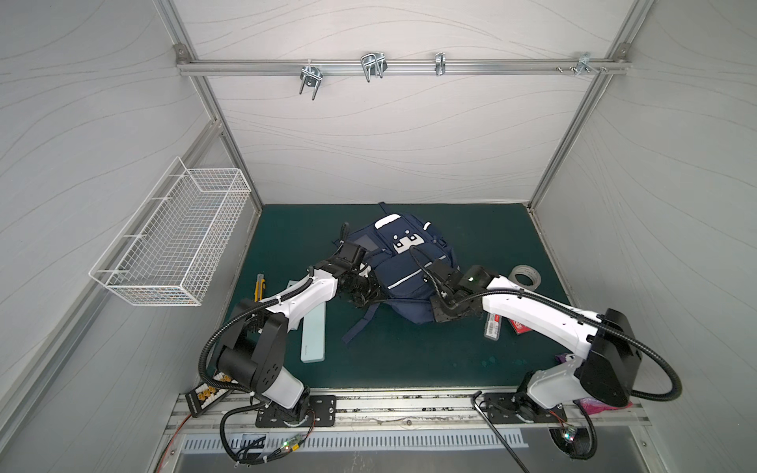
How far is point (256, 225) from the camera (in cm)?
119.8
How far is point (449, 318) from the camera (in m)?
0.72
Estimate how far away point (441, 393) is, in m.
0.79
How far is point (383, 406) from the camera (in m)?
0.77
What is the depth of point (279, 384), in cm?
55.2
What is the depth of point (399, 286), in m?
0.88
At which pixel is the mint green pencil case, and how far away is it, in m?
(313, 346), 0.839 m
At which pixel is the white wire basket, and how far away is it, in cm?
(198, 211), 78.0 cm
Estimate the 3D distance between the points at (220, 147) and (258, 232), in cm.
34.4
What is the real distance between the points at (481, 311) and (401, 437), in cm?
41.6
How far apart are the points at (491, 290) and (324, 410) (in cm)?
54.3
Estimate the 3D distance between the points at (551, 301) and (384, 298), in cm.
46.5
